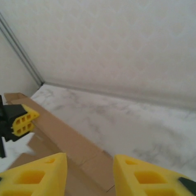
Tell me whether the jaws would still fall short of the raised cardboard strip located at (69,139) once pushed 200 millimetres along their axis. Yes or no?
=> No
Is the tool tip left of the raised cardboard strip located at (69,139)? Yes or no?
=> No
